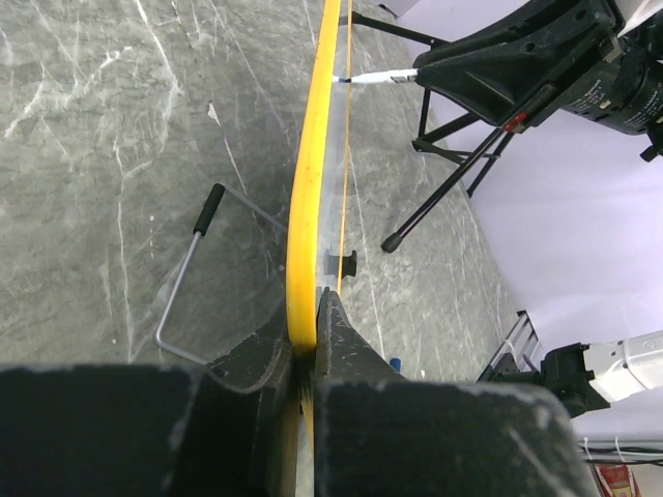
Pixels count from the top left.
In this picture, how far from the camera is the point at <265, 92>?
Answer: Its depth is about 45.7 cm.
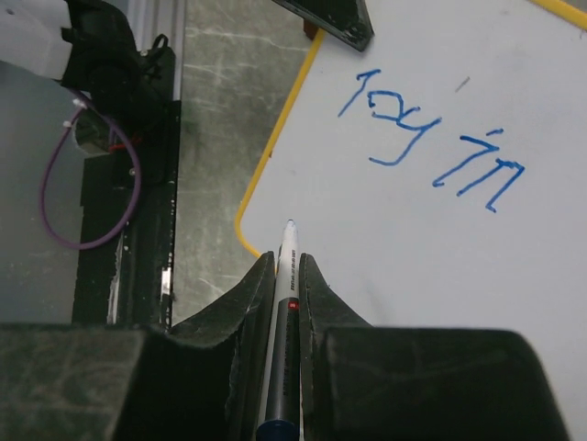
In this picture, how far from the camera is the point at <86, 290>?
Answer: Its depth is about 41.3 cm.
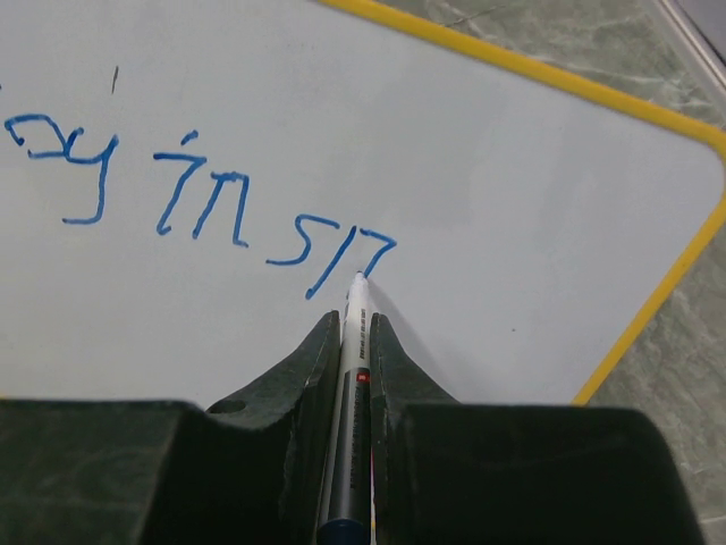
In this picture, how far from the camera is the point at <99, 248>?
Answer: Its depth is about 21.9 cm.
